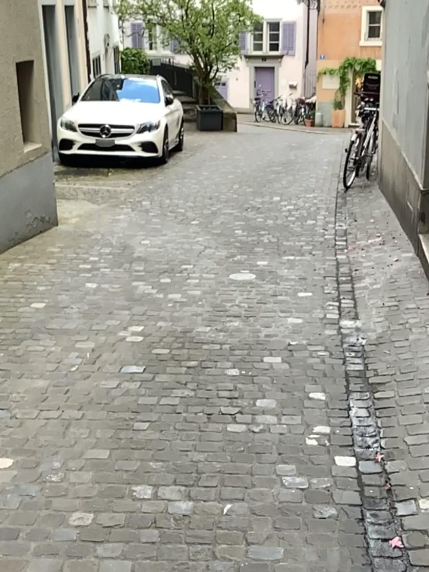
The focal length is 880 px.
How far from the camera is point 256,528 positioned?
2.94 m

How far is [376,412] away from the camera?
3848mm

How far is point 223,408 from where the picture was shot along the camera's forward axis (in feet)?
12.9

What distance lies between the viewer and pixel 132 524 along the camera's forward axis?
9.75ft

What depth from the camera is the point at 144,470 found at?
11.0ft

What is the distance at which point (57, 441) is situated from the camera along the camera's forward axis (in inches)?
142

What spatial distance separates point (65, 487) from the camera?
127 inches

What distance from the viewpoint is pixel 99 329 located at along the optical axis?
4953 millimetres
